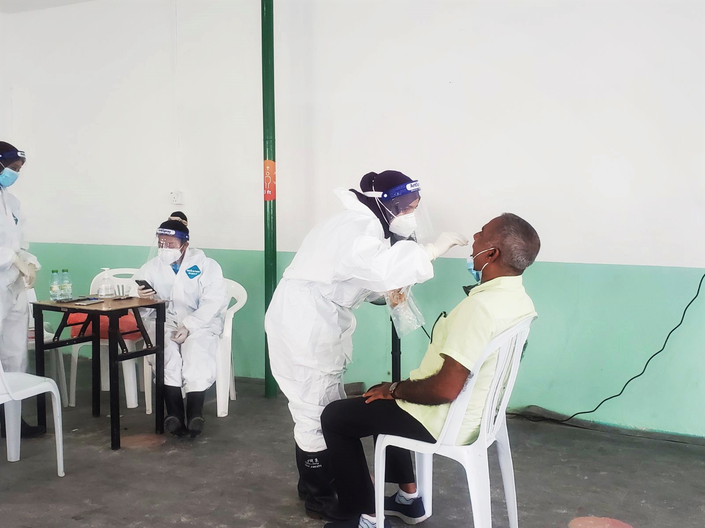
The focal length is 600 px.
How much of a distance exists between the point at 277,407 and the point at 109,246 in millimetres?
1795

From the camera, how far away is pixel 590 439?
9.16 ft

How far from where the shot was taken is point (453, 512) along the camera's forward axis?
209 cm

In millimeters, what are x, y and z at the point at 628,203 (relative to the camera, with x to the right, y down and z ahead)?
(1287, -283, 2809)

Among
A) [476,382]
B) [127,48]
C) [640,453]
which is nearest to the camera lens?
[476,382]

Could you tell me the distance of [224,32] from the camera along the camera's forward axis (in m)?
3.67

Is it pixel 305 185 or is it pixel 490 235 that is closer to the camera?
pixel 490 235

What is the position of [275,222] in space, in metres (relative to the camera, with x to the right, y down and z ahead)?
(-0.44, -0.23, 3.39)

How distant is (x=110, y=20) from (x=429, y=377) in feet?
11.8

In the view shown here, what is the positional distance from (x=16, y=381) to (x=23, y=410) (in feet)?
3.85

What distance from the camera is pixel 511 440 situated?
277cm

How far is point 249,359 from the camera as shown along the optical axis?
3748mm

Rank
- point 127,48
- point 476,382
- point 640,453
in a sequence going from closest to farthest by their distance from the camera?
point 476,382
point 640,453
point 127,48

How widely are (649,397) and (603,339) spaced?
12.9 inches

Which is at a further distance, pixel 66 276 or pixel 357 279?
pixel 66 276

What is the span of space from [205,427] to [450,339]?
5.89 feet

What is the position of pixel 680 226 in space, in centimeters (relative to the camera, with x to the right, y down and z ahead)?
(149, -17, 273)

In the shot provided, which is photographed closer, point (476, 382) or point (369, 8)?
point (476, 382)

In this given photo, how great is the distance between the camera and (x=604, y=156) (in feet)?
9.30

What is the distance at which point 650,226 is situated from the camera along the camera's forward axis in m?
2.78

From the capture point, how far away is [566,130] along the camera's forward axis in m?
2.89

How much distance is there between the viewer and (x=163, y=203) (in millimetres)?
3936

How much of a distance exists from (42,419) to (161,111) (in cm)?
205
